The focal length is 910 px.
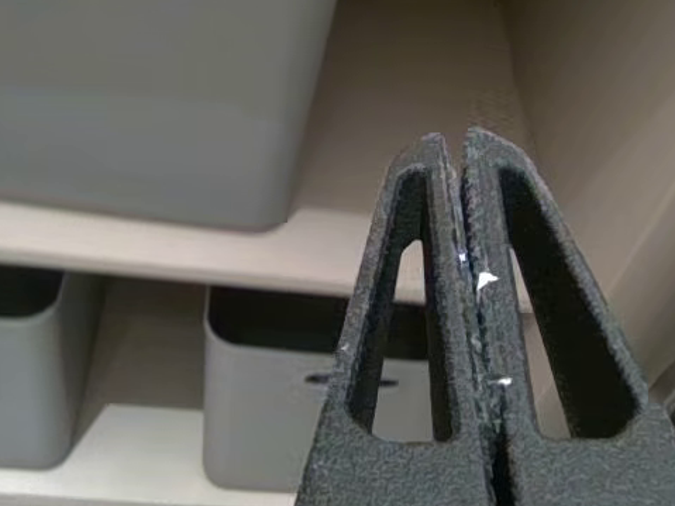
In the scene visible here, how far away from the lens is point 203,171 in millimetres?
623

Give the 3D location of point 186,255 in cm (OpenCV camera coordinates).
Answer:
(-10.9, 0.1, 66.8)

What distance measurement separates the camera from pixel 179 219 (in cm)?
66.9

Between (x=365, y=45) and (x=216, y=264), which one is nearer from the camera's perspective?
(x=216, y=264)

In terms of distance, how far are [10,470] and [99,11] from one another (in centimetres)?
61.8

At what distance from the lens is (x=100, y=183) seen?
638mm

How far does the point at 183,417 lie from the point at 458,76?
49.0cm

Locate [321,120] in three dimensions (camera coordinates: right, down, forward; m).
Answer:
(-0.014, -0.114, 0.774)

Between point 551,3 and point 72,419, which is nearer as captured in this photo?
point 551,3

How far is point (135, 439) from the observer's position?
1016mm

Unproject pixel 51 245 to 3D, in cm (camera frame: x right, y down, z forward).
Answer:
(-20.2, -0.6, 65.5)

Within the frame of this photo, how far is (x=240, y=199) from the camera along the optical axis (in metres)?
0.649

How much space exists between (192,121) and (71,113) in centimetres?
7.7

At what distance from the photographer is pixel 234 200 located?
0.649m

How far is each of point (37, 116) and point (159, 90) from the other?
86mm

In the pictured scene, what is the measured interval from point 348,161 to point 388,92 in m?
0.100

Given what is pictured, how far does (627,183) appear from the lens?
579 mm

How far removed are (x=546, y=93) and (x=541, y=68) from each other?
0.119 feet

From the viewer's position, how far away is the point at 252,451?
91.9 cm

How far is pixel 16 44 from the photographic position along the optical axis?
1.757 feet
